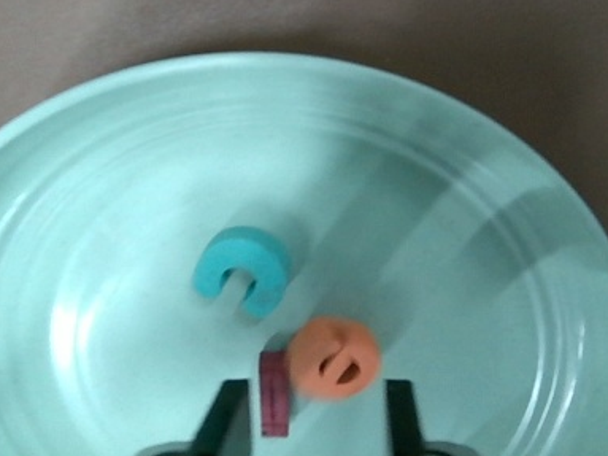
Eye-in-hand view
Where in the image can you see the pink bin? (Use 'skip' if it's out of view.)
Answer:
skip
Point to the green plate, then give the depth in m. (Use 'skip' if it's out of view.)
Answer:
(508, 223), 0.152 metres
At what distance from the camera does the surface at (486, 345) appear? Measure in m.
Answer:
0.173 metres
